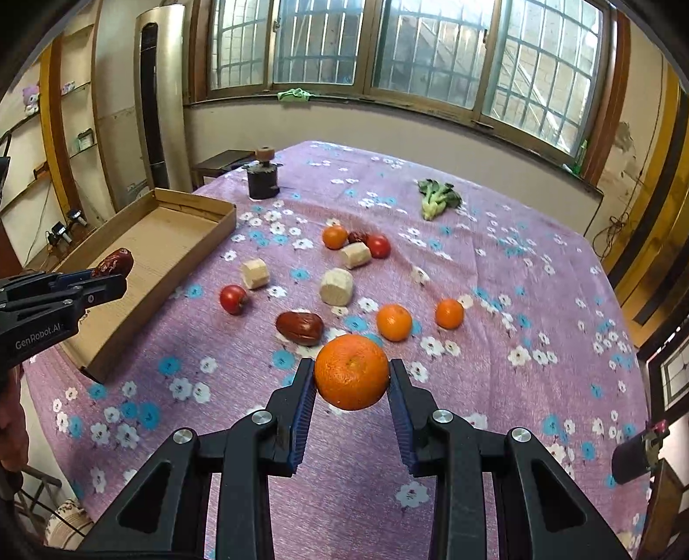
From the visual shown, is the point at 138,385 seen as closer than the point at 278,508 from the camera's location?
No

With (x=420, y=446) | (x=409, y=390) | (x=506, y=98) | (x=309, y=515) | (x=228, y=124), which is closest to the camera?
(x=420, y=446)

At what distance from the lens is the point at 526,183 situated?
1.047m

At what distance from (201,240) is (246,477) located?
31.1cm

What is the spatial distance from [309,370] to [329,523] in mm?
134

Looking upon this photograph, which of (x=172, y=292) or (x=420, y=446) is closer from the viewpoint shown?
(x=420, y=446)

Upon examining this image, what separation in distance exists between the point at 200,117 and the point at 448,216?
199.6 centimetres

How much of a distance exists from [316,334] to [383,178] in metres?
0.456

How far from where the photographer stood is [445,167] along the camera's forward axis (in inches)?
47.30

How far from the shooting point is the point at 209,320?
25.6 centimetres

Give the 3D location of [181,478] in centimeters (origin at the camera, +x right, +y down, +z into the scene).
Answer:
(-4.1, 4.9, 4.4)

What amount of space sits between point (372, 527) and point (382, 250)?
301 mm

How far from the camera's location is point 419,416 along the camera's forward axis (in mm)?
75

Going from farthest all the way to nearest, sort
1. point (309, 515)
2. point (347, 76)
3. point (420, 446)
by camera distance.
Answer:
point (347, 76), point (309, 515), point (420, 446)

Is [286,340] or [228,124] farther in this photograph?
[228,124]

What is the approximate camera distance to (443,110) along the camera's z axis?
113.5 cm

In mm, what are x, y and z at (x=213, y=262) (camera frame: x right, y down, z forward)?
(-172, -25, 324)

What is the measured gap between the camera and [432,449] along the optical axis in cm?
6.4

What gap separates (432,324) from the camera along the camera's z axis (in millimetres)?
279

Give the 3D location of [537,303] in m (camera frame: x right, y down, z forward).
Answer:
(0.284, 0.030, 0.322)

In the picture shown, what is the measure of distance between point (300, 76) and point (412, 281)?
5.669 ft

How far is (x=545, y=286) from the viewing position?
1.163ft

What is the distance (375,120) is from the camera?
1199mm
